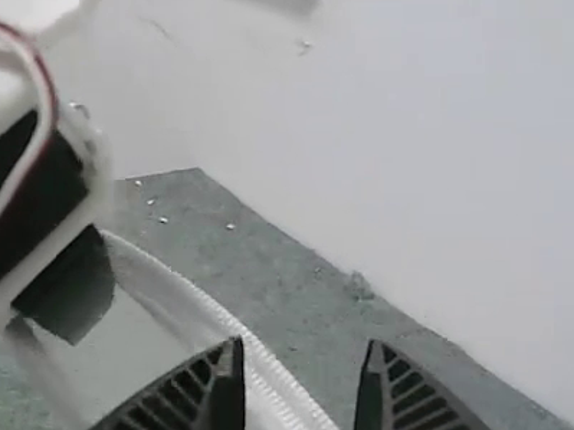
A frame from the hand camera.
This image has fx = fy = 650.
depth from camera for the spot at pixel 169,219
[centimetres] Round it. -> approx. 59 centimetres
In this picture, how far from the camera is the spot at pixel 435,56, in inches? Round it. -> approx. 20 inches
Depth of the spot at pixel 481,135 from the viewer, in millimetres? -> approx. 480 millimetres
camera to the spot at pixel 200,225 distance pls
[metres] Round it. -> approx. 0.59 metres
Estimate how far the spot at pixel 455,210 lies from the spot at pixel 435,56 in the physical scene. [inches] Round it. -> approx. 5 inches
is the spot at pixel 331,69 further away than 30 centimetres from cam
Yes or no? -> yes
